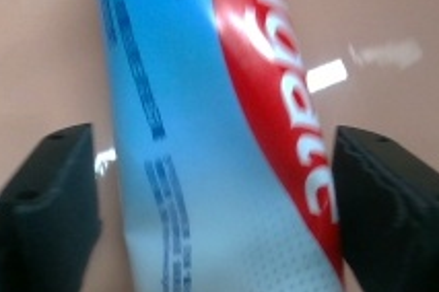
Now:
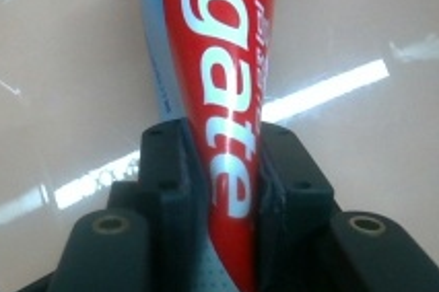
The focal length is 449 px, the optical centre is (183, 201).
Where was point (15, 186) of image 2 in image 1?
out of view
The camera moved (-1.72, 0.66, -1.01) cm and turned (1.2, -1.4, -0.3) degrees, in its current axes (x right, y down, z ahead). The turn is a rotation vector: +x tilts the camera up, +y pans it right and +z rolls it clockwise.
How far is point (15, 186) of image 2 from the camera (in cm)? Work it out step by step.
In image 1: out of view, so can't triangulate
Estimated depth ≈ 13.0 cm
